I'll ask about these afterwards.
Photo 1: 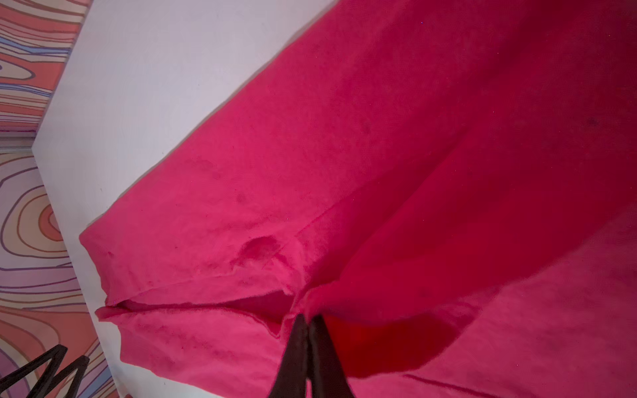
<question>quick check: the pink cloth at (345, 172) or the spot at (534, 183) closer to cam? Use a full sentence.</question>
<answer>Between the pink cloth at (345, 172) and the spot at (534, 183), the one more in the foreground is the spot at (534, 183).</answer>
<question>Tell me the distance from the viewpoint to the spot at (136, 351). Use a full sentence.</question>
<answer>The spot at (136, 351) lies at roughly 0.346 m from the camera.</answer>
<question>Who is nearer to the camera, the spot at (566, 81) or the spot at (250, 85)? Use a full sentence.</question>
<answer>In this photo, of the spot at (566, 81) and the spot at (250, 85), the one closer to the camera is the spot at (566, 81).</answer>
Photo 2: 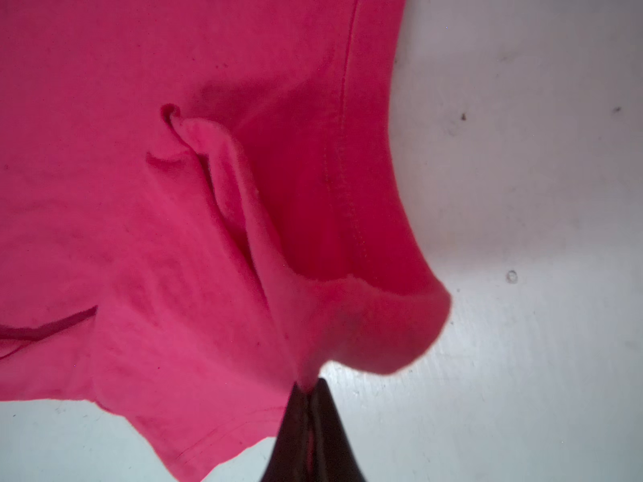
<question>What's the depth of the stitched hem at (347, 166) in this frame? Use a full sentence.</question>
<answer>The estimated depth of the stitched hem at (347, 166) from the camera is 0.135 m.</answer>
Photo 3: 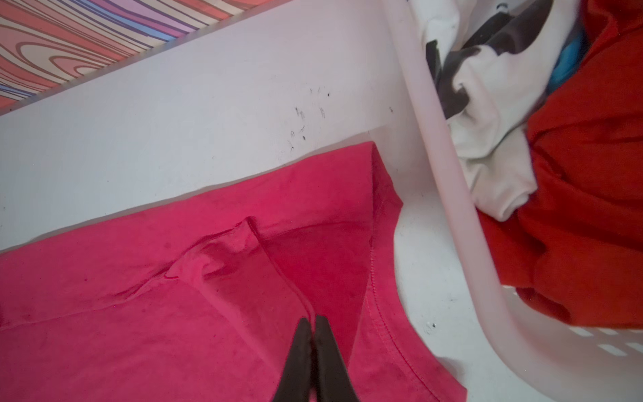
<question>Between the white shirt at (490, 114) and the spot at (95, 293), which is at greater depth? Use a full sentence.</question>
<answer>Depth comparison of the white shirt at (490, 114) and the spot at (95, 293): the farther is the spot at (95, 293).</answer>
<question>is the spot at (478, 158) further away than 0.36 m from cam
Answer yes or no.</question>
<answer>No</answer>
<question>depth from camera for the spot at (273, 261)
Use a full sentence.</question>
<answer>The distance from the camera to the spot at (273, 261) comes out to 0.231 m.</answer>
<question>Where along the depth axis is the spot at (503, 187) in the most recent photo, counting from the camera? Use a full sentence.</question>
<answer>The distance from the camera to the spot at (503, 187) in the most recent photo is 0.144 m.</answer>
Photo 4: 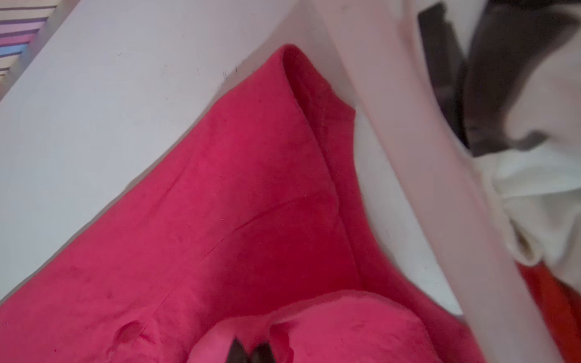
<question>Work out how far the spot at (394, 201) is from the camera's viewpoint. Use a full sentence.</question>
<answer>The distance from the camera to the spot at (394, 201) comes out to 0.177 m.</answer>
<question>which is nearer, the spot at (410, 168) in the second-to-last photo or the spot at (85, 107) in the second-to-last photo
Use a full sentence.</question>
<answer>From the camera's viewpoint, the closer of the spot at (410, 168) in the second-to-last photo and the spot at (85, 107) in the second-to-last photo is the spot at (410, 168) in the second-to-last photo.</answer>
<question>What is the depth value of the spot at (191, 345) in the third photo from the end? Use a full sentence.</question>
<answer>The depth of the spot at (191, 345) in the third photo from the end is 0.160 m.</answer>
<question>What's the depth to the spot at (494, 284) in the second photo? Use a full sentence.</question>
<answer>The z-distance from the camera to the spot at (494, 284) in the second photo is 0.133 m.</answer>
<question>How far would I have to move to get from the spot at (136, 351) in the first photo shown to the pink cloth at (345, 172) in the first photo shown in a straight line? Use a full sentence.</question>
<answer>The spot at (136, 351) in the first photo shown and the pink cloth at (345, 172) in the first photo shown are 0.435 m apart.</answer>
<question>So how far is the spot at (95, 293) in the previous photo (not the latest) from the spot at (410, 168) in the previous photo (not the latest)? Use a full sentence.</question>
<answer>Measured point to point, the spot at (95, 293) in the previous photo (not the latest) and the spot at (410, 168) in the previous photo (not the latest) are 0.390 m apart.</answer>
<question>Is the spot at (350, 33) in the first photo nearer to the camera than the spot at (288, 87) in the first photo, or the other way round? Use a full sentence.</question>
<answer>Between the spot at (350, 33) in the first photo and the spot at (288, 87) in the first photo, the nearer to the camera turns out to be the spot at (350, 33) in the first photo.</answer>
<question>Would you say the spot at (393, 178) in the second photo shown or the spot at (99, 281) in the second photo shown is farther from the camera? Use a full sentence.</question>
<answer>Between the spot at (99, 281) in the second photo shown and the spot at (393, 178) in the second photo shown, the one that lies farther from the camera is the spot at (99, 281) in the second photo shown.</answer>
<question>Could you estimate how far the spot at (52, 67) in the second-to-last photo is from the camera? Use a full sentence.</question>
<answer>The depth of the spot at (52, 67) in the second-to-last photo is 0.342 m.</answer>
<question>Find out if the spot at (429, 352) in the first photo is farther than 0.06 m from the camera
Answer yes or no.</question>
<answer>Yes</answer>
